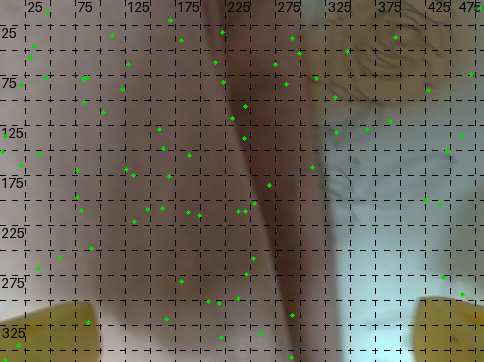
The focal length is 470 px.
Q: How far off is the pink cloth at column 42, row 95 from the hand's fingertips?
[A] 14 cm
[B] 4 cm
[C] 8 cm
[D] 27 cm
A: C
